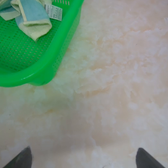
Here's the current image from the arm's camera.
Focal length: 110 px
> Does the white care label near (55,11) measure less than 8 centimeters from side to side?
yes
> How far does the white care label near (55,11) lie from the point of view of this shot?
264 millimeters from the camera.
